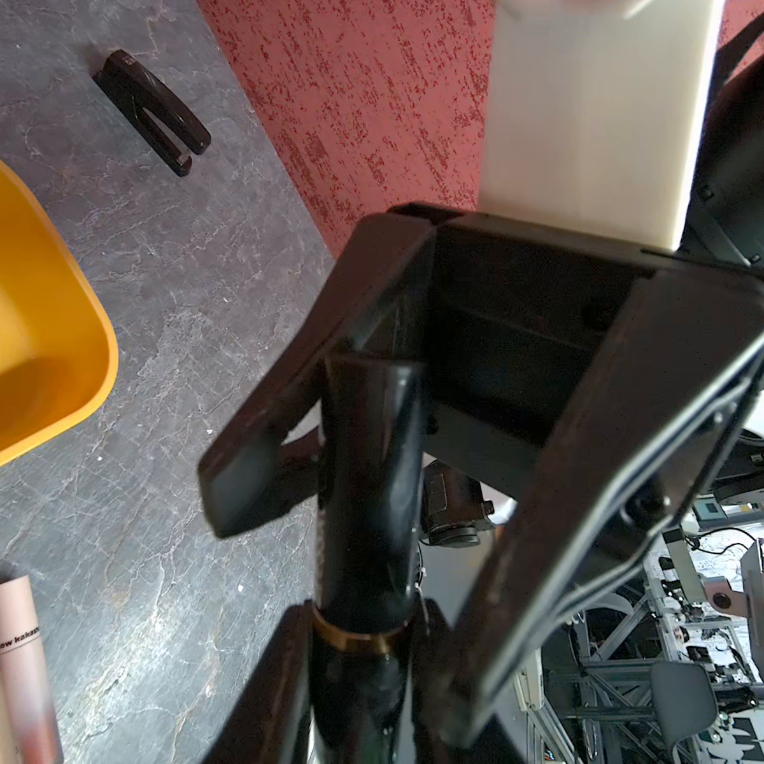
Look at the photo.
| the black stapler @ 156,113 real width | 49 mm |
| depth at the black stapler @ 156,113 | 413 mm |
